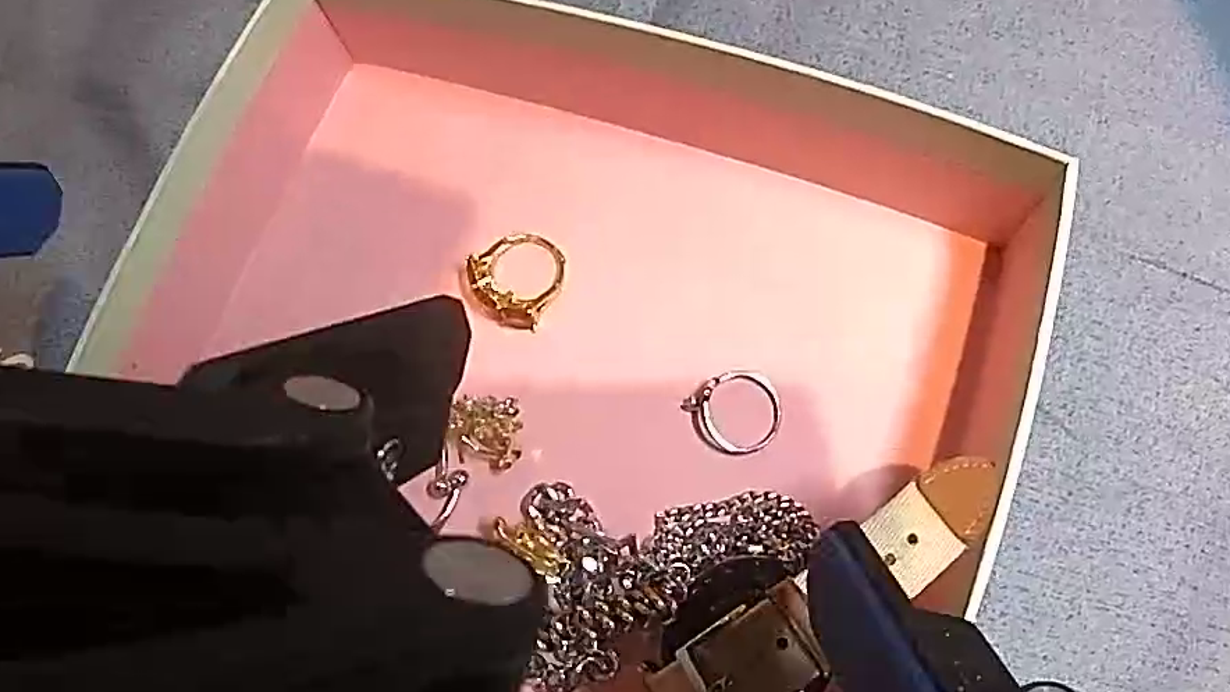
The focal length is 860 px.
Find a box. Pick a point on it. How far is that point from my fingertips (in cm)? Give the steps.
Where the fingertips would meet: pixel (535, 539), depth ≈ 12.9 cm
Box: pixel (867, 248), depth ≈ 20.4 cm
Forward = object depth - fingertip depth = 20.4 - 12.9 = 7.5 cm
Right of the fingertips ≈ 8.4 cm
Down from the fingertips ≈ -5.0 cm
Total distance = √(forward² + right² + down²) = √(7.5² + 8.4² + (-5.0)²) = 12.3 cm
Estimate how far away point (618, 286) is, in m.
0.21
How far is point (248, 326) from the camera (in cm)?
22.9
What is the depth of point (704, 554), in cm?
18.5
